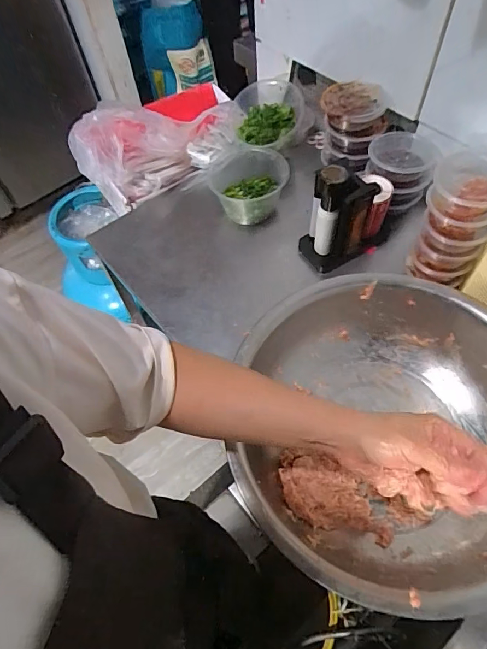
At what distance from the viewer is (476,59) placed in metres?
0.575

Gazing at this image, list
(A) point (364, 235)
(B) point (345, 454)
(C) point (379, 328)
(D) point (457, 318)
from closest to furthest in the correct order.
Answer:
(B) point (345, 454), (D) point (457, 318), (C) point (379, 328), (A) point (364, 235)

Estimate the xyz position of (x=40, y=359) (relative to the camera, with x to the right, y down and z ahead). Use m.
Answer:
(-0.123, 0.022, 0.253)

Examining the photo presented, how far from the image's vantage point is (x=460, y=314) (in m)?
0.539

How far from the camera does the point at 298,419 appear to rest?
0.360m

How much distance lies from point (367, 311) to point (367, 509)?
10.07 inches

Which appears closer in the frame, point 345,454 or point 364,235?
point 345,454

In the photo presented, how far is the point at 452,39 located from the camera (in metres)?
0.576

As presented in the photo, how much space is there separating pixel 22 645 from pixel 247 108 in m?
0.854

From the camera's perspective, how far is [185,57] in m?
1.562

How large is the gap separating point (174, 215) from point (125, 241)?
0.356 feet

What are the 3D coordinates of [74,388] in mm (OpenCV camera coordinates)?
(-114, 44, 281)

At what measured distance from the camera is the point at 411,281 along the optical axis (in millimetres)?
553

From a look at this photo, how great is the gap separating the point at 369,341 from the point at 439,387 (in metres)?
0.113

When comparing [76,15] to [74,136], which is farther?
[76,15]

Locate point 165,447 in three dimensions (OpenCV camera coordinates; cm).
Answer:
(-25.1, 39.6, 133.1)

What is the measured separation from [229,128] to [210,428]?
0.654 m

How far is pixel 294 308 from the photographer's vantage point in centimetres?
54.6

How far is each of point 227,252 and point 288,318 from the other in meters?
0.276

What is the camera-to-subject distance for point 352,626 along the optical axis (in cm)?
80.3

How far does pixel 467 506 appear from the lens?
315 millimetres

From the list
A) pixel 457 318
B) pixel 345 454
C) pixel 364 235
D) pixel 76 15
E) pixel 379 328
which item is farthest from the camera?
pixel 76 15
